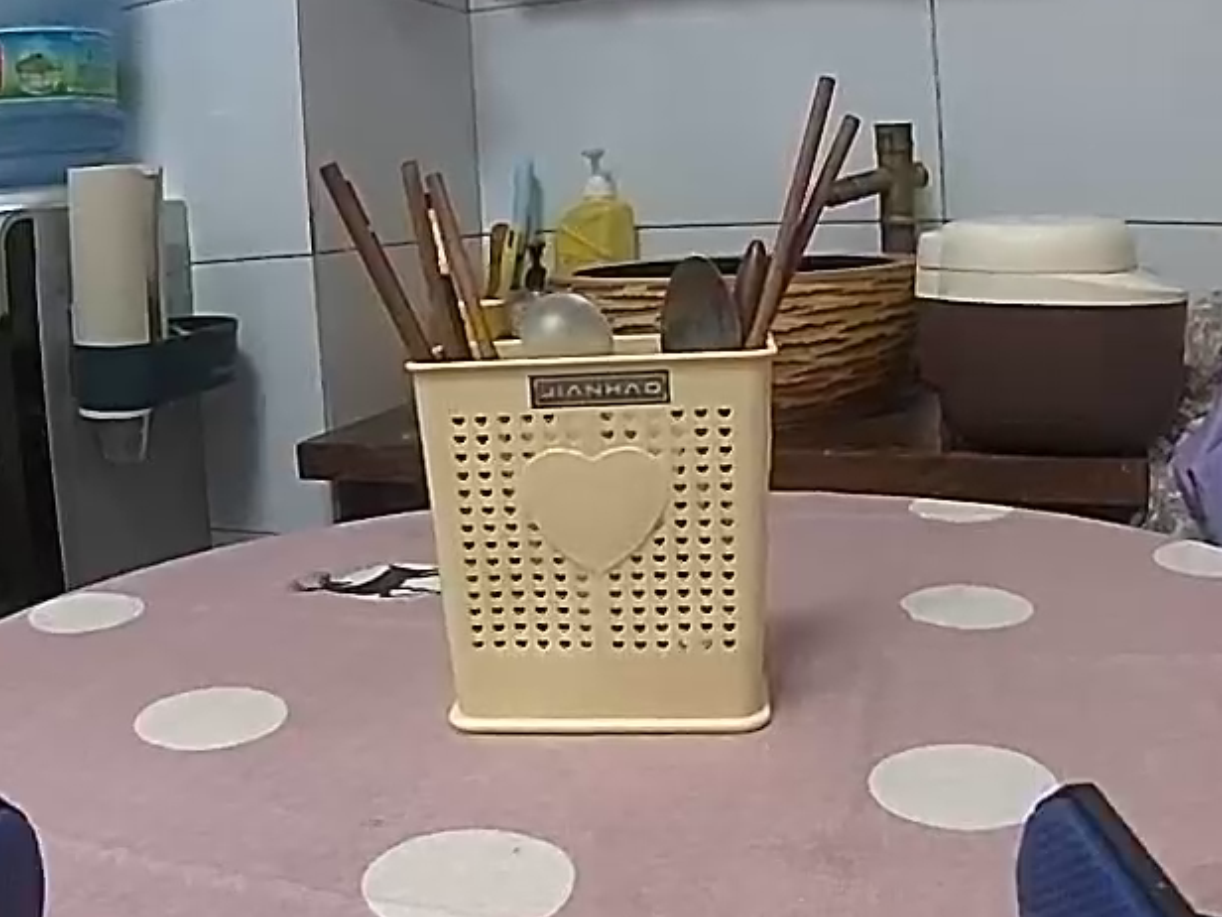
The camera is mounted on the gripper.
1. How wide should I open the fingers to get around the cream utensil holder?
5.1 in
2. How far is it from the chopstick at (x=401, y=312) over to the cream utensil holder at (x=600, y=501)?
4.2 in
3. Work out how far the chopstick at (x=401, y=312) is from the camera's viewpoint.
18.6 in
